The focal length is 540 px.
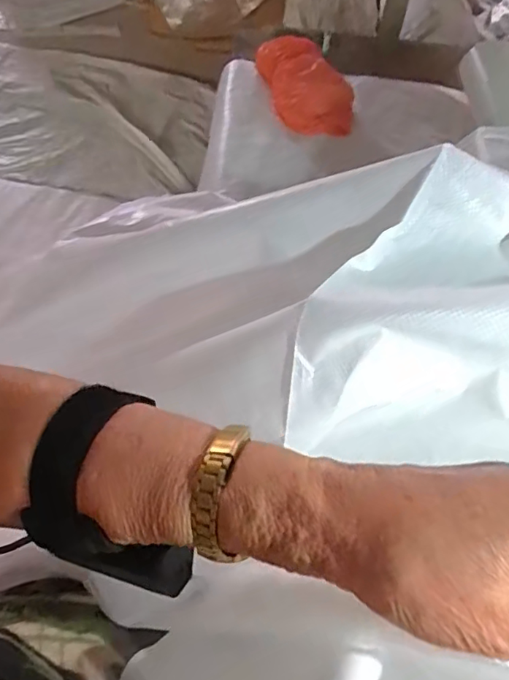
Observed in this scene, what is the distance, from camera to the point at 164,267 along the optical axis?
424mm

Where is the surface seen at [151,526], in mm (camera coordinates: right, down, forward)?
(-38, 69, 198)

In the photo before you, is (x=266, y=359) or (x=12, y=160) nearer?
(x=266, y=359)

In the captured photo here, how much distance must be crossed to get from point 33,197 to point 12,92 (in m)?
0.58

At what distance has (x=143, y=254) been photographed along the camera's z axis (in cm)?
42.6

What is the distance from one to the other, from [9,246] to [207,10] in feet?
3.60

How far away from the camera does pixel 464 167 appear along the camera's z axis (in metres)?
0.37

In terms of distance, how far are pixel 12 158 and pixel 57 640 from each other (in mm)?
1545

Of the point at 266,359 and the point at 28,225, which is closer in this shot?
the point at 266,359

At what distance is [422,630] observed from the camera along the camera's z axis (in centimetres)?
16.8

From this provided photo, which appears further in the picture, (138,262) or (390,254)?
(138,262)

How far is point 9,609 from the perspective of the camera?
1.094 feet

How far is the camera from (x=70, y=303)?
1.542ft

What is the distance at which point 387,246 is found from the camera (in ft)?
1.16

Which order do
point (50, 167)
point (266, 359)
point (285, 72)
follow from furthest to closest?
point (50, 167), point (285, 72), point (266, 359)

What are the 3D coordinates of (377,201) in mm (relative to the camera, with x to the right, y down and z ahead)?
(85, -96, 374)

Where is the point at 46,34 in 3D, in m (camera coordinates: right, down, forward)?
(-0.787, -1.152, 2.038)

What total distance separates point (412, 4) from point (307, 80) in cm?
118.3

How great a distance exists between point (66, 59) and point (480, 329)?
7.100 ft

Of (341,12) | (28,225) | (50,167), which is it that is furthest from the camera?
(341,12)

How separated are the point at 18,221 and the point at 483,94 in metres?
1.09

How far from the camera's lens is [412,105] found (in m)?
1.00

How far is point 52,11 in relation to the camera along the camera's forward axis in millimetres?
2213
